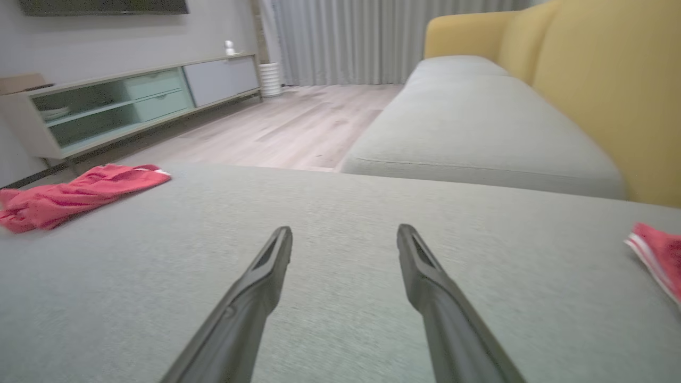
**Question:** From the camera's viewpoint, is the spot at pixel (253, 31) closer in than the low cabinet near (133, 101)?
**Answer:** no

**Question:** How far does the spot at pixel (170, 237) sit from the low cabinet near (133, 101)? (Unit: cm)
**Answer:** 201.9

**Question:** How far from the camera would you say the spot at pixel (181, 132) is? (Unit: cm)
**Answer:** 216.6

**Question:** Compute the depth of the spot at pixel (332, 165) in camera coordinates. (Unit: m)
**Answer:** 1.376

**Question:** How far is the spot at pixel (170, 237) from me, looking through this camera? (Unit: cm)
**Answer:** 30.6

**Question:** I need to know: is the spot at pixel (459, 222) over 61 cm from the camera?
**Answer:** no

